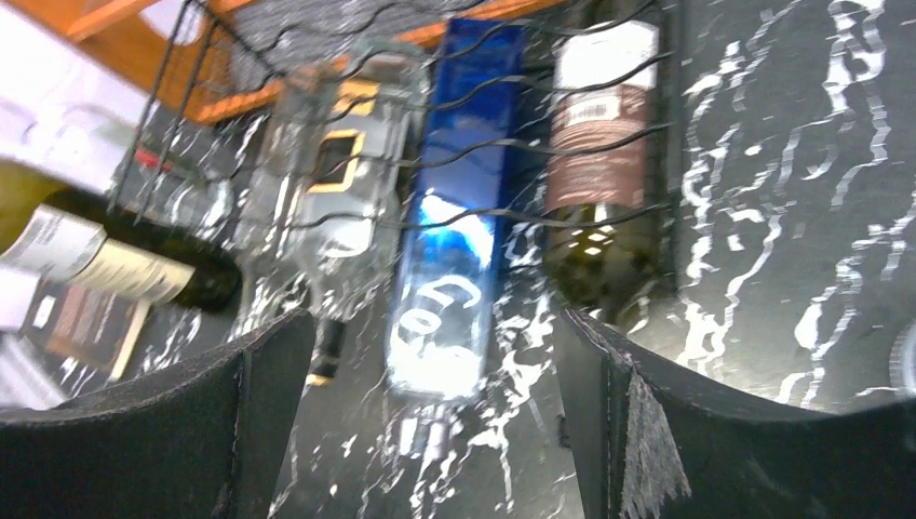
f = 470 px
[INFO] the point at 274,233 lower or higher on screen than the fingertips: Higher.
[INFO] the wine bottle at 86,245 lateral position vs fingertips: Left 0.265 meters.
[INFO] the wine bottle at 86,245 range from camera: 0.342 meters.
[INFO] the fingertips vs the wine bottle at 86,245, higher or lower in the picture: Lower.
